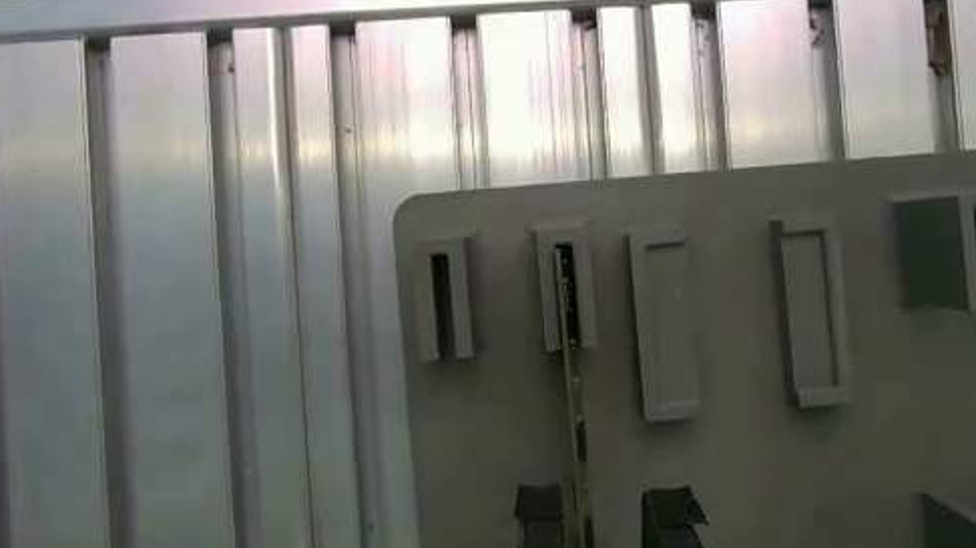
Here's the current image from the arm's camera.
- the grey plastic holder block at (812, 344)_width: 20 mm
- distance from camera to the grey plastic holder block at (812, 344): 245 mm
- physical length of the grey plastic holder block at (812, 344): 58 mm
